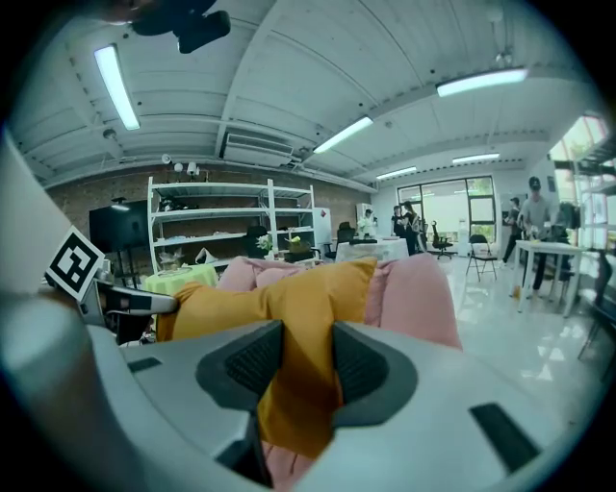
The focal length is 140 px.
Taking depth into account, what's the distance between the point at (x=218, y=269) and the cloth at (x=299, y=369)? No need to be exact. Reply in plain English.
Roughly 2.7 metres in a straight line.

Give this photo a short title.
Gripper at Work in a Busy Room

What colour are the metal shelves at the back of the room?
White

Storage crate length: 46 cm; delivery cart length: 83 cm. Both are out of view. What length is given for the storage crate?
46 cm

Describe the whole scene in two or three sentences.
A gripper with dark jaws is held up to soft mustard and pink fabric items in a large, bright room. Behind them are white metal shelves, tables, chairs and several people standing around. Long lights hang from the pale ceiling, and large windows let in daylight.

